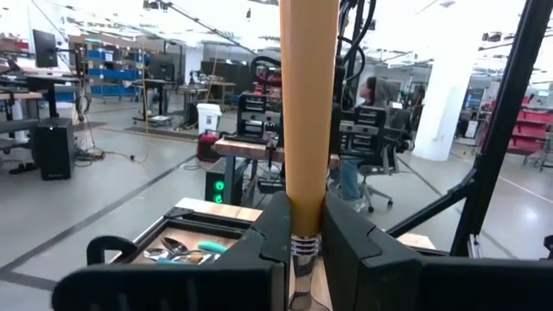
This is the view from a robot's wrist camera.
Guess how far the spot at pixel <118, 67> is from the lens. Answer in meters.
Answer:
5.1 meters.
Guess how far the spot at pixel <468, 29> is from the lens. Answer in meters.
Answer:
4.5 meters.
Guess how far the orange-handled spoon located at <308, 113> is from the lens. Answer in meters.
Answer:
0.1 meters.
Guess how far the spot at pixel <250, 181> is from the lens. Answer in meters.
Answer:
2.8 meters.
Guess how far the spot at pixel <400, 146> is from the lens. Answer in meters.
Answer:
1.5 meters.
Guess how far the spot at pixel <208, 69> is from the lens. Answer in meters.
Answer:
5.2 meters.
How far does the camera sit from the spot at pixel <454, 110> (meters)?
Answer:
4.8 meters.
